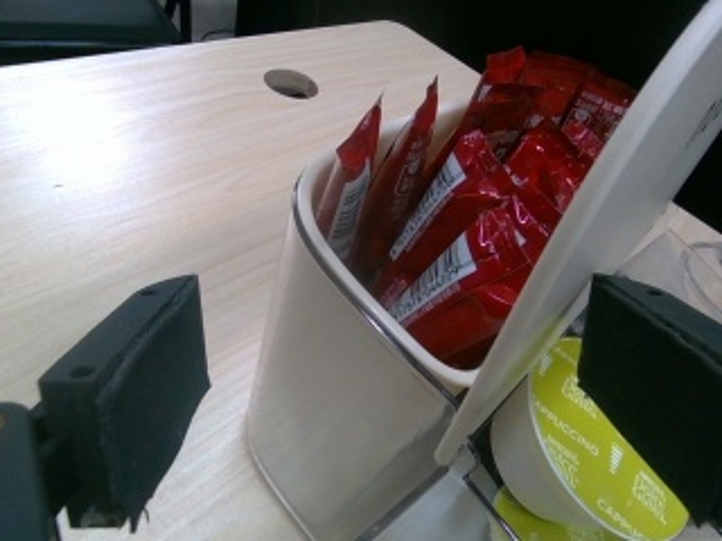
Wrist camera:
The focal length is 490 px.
Point (289, 73) further away than point (452, 393)? (Y/N)
Y
What's the depth to point (224, 102)? Give it in inches.
Roughly 15 in
Tell me how far into the scene point (678, 217) sits, measured from the camera. Give it in inches.
Roughly 19 in
How much further away from here is point (341, 46) than point (463, 231)? Give it in inches.
Roughly 15 in
Compute the depth of point (301, 388) in camera coordinates. Give it in inches.
Roughly 6 in
